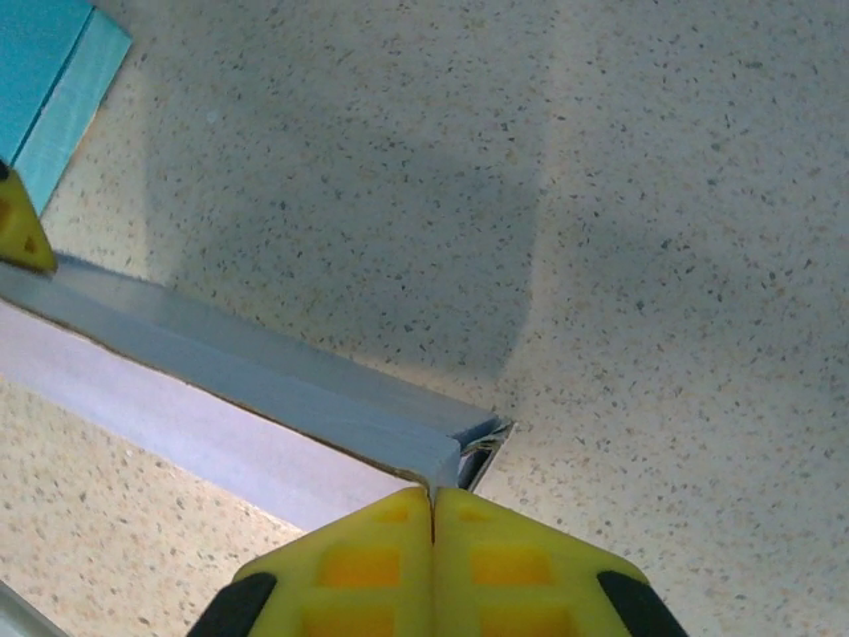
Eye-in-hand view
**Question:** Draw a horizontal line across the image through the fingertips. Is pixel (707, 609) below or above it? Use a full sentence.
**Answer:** Pixel (707, 609) appears below the fingertips in the image.

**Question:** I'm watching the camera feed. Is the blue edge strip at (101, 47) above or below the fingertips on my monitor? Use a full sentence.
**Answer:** In the image, the blue edge strip at (101, 47) is above the fingertips.

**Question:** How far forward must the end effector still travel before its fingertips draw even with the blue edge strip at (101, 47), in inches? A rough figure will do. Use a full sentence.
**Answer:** For the fingertips to be even with the blue edge strip at (101, 47), the arm must advance 10 in.

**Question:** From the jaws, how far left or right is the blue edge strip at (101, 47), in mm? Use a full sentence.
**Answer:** The TCP must translate sideways to align with the blue edge strip at (101, 47), by 188 mm left.

